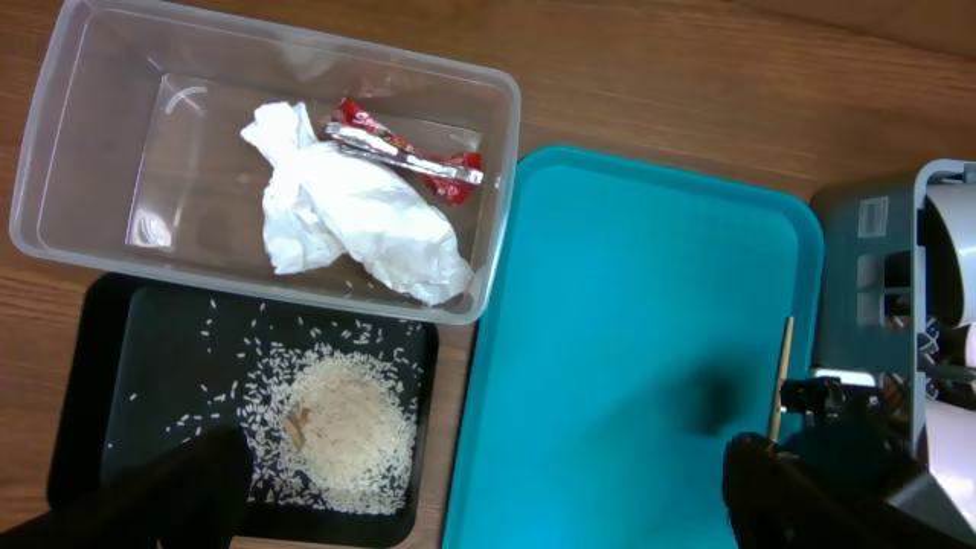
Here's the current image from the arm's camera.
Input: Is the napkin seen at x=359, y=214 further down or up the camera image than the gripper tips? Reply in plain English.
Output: The napkin seen at x=359, y=214 is further up in the camera image.
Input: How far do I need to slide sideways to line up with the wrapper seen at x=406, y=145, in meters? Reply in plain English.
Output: Compared with the fingertips, the wrapper seen at x=406, y=145 sits off to the side by 0.071 meters left.
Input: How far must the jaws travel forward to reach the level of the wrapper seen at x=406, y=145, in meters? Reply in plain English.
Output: To be level with the wrapper seen at x=406, y=145, the gripper must still advance 0.349 meters.
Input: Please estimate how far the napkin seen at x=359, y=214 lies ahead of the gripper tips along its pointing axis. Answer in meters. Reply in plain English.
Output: Only counting the approach direction, the napkin seen at x=359, y=214 is forward of the fingertip plane by 0.314 meters.
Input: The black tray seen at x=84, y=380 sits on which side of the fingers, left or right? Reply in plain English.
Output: Relative to my fingers, the black tray seen at x=84, y=380 is on my left.
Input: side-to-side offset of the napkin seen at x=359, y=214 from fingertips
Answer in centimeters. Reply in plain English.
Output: The lateral move that lines the hand up with the napkin seen at x=359, y=214 is 10.8 centimeters left.
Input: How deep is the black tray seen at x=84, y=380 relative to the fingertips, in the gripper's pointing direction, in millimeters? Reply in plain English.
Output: The remaining forward travel before the fingers are even with the black tray seen at x=84, y=380 is 232 millimeters.
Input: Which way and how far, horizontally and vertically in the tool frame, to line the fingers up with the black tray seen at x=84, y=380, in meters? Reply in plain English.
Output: To center the black tray seen at x=84, y=380 on the tool axis, the gripper moves 0.313 meters left and 0.166 meters down.
